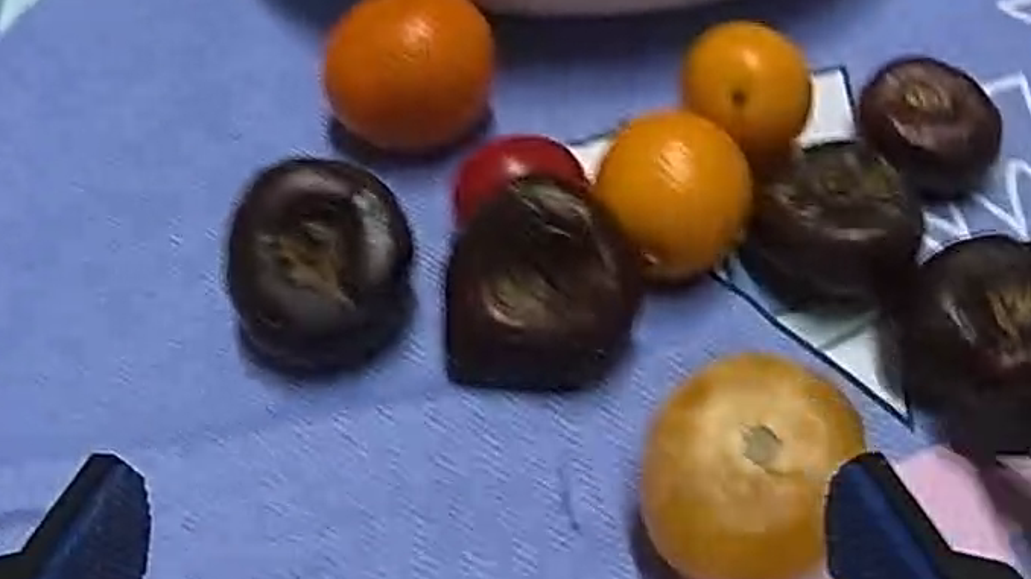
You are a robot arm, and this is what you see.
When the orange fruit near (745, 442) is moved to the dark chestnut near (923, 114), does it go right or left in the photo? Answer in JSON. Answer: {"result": "right"}
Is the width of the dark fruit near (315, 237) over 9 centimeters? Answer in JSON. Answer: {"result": false}
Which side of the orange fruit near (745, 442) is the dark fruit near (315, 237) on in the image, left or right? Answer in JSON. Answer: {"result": "left"}
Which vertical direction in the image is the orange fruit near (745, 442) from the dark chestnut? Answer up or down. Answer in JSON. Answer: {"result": "down"}
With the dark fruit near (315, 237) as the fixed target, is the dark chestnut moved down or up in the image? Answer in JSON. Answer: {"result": "down"}
